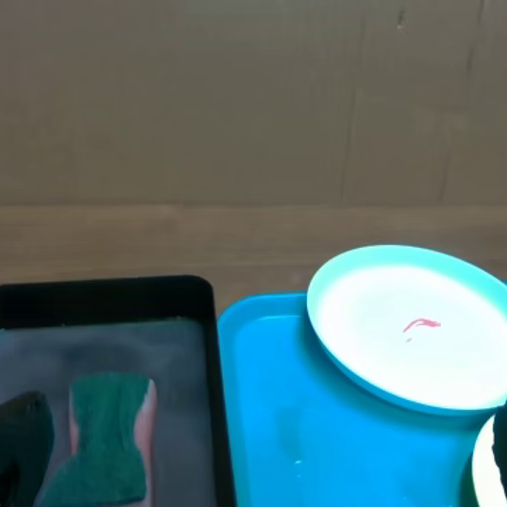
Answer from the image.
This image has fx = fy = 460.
<question>Along the approach axis, how far is the plate at pixel (x=431, y=335) ahead of the jaws?
[a] 23 cm
[b] 16 cm
[c] 34 cm
[d] 49 cm</question>
<answer>a</answer>
<question>left or right to line up w/ the plate at pixel (x=431, y=335)?
[a] left
[b] right</question>
<answer>b</answer>
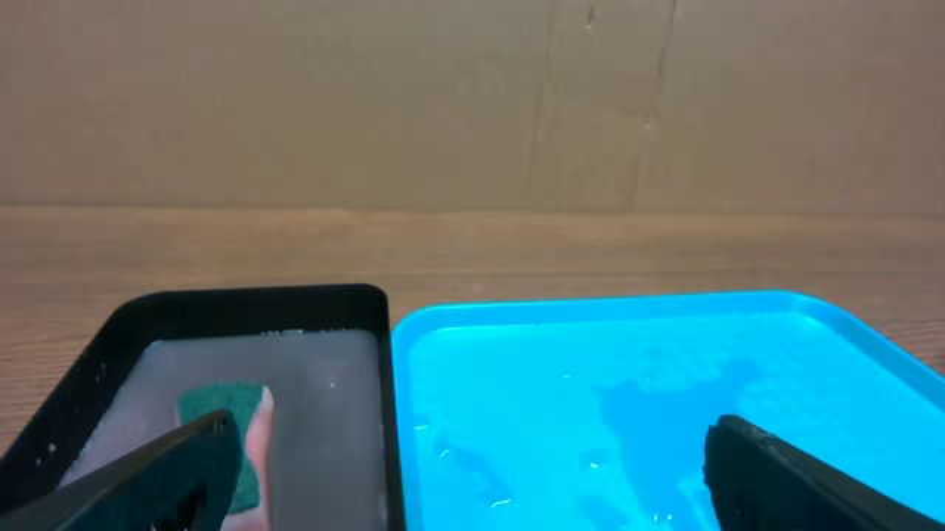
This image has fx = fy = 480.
<question>Along the approach axis, how far is the tray at pixel (x=566, y=393) ahead of the jaws?
[a] 33 cm
[b] 20 cm
[c] 54 cm
[d] 90 cm</question>
<answer>b</answer>
<question>left or right to line up w/ the tray at pixel (x=566, y=393)?
[a] left
[b] right</question>
<answer>b</answer>
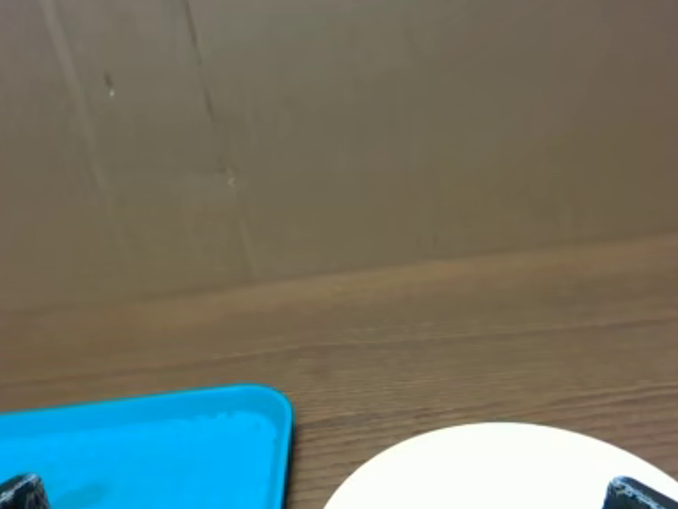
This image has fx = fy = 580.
<question>Along the approach axis, how far is the tray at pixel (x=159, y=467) ahead of the jaws?
[a] 23 cm
[b] 7 cm
[c] 13 cm
[d] 41 cm</question>
<answer>a</answer>
<question>left or right to line up w/ the tray?
[a] right
[b] left</question>
<answer>b</answer>
